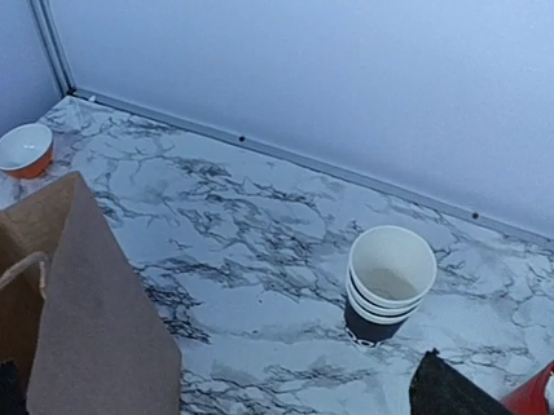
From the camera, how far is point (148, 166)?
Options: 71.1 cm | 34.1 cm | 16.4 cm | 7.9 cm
71.1 cm
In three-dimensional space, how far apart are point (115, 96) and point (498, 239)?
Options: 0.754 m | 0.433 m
0.754 m
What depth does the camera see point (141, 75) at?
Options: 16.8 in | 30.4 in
30.4 in
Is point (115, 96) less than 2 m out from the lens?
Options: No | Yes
Yes
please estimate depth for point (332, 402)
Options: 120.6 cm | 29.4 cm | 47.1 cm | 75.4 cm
47.1 cm
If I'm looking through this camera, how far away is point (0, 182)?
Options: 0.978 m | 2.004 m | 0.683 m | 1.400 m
0.683 m
